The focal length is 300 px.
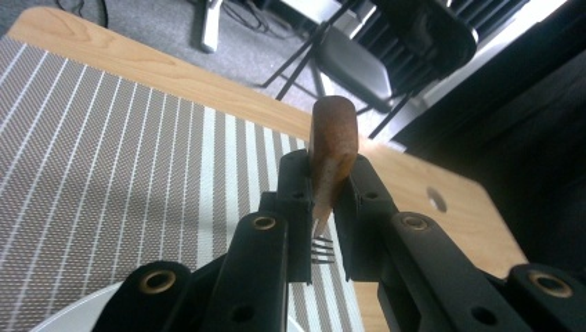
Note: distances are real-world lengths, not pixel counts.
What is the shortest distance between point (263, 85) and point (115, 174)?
1344 millimetres

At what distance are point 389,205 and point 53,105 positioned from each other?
243 millimetres

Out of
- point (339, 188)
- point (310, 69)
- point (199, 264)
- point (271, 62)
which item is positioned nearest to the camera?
point (339, 188)

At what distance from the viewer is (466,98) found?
1.361 m

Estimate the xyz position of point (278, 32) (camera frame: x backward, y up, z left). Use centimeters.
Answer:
(-193.9, 86.6, 9.5)

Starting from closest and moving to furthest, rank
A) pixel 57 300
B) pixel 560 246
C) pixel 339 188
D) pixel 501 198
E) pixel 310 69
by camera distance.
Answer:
pixel 339 188 → pixel 57 300 → pixel 560 246 → pixel 501 198 → pixel 310 69

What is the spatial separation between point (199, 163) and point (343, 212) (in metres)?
0.193

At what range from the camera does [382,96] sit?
1115 mm

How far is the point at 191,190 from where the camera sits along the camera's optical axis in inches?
9.40

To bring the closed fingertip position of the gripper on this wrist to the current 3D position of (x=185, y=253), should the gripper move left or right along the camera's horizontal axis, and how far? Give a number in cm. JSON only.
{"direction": "left", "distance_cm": 8.4}

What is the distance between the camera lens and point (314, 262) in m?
0.266

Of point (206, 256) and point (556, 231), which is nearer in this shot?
point (206, 256)

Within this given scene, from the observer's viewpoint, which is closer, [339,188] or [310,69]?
[339,188]

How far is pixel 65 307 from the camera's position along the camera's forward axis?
0.156 m

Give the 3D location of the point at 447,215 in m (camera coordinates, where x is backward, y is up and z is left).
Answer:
(-0.486, -0.079, -0.250)

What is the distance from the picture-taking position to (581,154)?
3.881 feet

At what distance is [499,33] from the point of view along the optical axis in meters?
2.372

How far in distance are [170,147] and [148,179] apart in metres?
0.038

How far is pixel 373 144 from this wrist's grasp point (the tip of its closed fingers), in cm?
38.0

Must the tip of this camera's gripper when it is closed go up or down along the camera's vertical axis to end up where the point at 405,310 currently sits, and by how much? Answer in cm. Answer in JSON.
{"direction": "down", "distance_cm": 2.3}

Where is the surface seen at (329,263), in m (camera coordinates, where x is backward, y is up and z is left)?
(-0.277, -0.090, -0.034)

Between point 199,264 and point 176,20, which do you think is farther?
point 176,20

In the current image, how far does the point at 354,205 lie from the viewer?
80mm

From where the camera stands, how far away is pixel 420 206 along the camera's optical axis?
44.8 centimetres

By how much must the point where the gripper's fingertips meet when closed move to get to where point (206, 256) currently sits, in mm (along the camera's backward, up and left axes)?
(-102, -57, 72)

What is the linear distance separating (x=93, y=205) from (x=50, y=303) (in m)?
0.059

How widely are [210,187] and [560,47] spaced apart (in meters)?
1.485
